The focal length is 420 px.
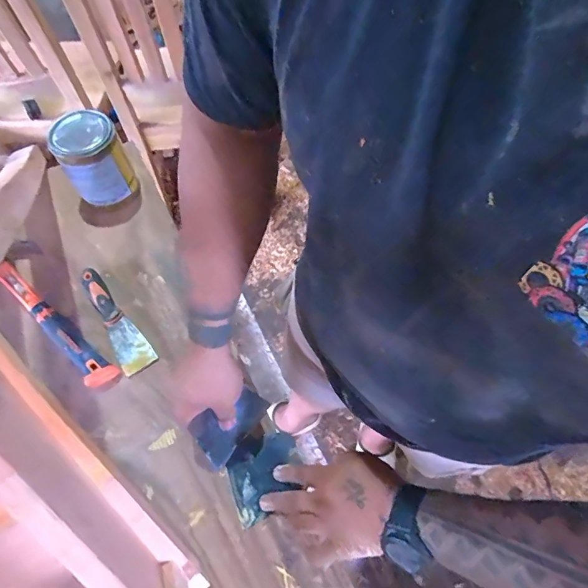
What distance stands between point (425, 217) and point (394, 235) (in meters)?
0.026

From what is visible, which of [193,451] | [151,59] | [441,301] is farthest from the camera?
[151,59]

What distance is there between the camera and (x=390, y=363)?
1.081 ft

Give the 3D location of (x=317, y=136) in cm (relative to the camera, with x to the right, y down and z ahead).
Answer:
(1.3, -8.5, 22.3)

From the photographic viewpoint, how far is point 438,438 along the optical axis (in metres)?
0.347

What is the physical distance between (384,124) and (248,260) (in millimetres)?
301

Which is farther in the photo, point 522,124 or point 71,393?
point 71,393

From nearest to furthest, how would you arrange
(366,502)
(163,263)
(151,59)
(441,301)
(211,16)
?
(441,301)
(211,16)
(366,502)
(163,263)
(151,59)

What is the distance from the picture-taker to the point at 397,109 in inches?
7.29

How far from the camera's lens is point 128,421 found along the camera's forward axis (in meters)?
0.592

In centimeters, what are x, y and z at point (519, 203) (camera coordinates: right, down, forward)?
(9.2, -3.7, 16.9)

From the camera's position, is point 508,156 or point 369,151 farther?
point 369,151

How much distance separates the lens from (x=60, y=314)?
0.636 m

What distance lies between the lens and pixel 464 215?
19.2 cm

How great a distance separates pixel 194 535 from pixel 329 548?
173mm

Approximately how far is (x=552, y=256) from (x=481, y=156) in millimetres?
50

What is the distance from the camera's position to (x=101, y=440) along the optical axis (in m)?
0.564

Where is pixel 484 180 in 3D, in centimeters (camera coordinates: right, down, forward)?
(8.0, -4.8, 17.6)

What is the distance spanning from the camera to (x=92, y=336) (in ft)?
2.093

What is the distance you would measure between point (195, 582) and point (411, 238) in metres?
0.471

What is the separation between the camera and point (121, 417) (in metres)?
0.592

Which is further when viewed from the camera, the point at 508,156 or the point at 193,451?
the point at 193,451

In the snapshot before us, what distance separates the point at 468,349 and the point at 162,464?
450mm
